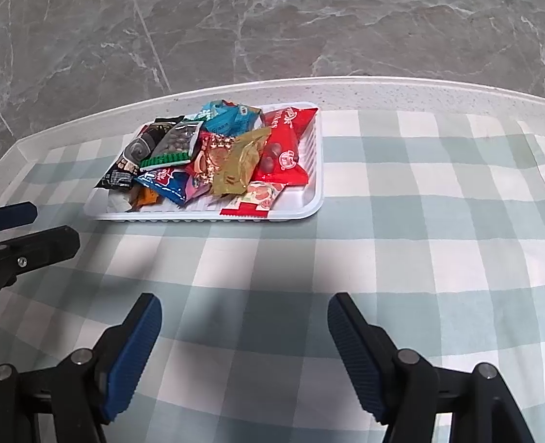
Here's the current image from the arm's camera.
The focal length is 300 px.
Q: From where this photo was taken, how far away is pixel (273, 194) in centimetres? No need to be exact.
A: 28 centimetres
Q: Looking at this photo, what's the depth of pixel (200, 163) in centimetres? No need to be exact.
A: 30 centimetres
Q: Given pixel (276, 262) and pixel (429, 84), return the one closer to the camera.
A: pixel (276, 262)
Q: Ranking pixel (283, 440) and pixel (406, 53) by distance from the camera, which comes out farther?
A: pixel (406, 53)
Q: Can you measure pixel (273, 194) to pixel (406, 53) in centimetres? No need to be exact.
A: 26 centimetres
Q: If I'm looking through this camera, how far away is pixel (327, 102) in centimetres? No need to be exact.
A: 37 centimetres
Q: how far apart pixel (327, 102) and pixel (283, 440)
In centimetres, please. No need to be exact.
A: 38 centimetres
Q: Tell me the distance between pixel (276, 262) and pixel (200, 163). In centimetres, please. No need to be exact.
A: 13 centimetres
